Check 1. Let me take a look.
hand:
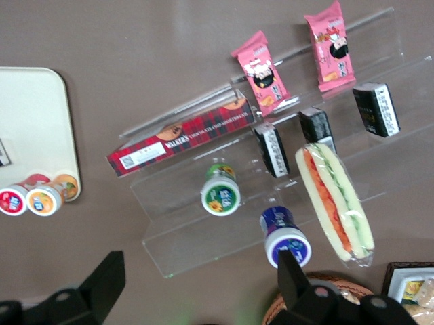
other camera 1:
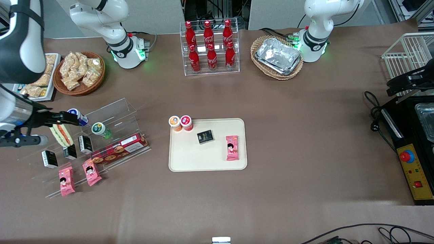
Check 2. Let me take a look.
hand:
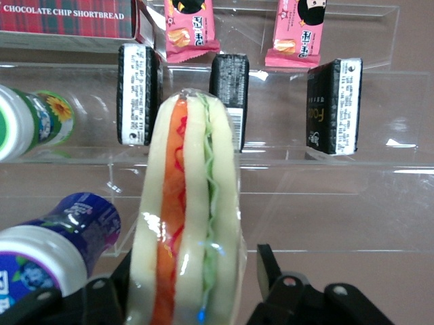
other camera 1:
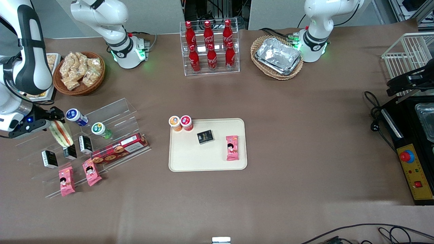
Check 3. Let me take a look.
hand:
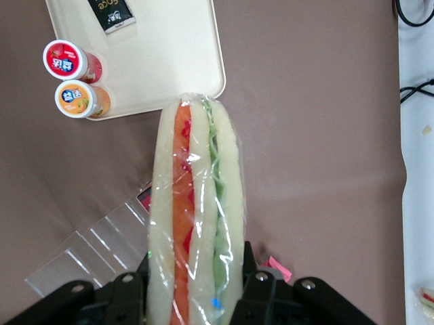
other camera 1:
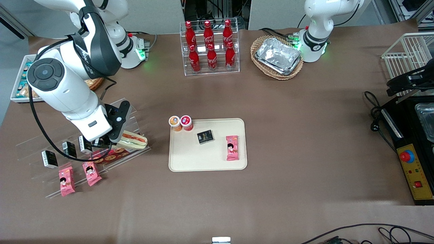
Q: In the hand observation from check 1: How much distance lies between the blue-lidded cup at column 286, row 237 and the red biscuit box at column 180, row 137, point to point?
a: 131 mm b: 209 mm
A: b
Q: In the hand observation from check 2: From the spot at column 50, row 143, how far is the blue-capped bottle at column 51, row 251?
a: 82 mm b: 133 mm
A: b
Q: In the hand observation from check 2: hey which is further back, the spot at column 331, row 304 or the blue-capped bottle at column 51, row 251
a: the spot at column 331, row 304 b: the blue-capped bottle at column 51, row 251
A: b
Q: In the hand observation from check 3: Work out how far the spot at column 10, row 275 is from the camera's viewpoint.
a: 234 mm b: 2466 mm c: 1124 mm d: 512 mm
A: d
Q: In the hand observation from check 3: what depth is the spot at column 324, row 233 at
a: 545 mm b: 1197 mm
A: a
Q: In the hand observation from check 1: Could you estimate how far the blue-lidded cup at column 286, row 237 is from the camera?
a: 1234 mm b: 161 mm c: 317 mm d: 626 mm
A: c
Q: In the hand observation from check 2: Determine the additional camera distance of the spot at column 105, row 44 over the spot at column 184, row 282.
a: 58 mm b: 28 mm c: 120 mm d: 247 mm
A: c
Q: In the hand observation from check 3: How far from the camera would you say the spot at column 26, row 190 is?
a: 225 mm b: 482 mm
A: b
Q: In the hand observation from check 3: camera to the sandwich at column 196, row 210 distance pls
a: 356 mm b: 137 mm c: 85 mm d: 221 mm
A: b
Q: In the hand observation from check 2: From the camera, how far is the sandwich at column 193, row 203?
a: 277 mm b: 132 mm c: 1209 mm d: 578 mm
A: b
